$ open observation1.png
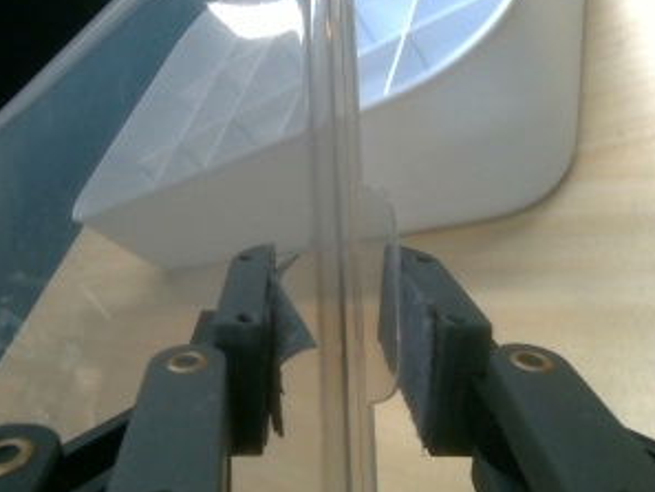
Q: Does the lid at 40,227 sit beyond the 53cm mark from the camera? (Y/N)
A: N
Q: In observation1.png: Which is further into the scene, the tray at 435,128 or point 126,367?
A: Point 126,367
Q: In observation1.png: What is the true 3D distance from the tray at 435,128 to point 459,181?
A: Roughly 3.1cm
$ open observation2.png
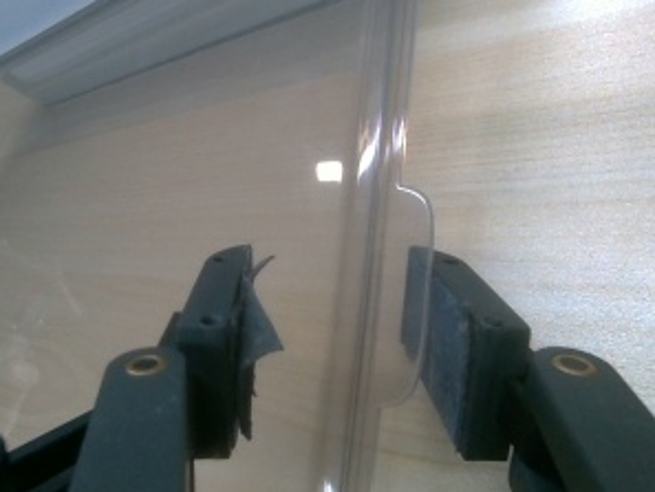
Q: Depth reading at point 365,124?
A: Roughly 15.9cm
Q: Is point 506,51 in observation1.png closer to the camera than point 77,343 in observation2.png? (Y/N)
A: Y
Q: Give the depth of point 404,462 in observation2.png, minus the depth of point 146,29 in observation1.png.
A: -9.8cm
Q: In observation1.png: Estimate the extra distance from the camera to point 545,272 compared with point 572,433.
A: Roughly 12.5cm
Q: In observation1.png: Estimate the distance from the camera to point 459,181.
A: Roughly 19.1cm
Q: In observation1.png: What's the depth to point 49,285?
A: Roughly 24.5cm
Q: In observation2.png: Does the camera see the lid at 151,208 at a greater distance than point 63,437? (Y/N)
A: Y
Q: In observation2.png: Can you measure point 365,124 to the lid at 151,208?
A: Roughly 10.3cm
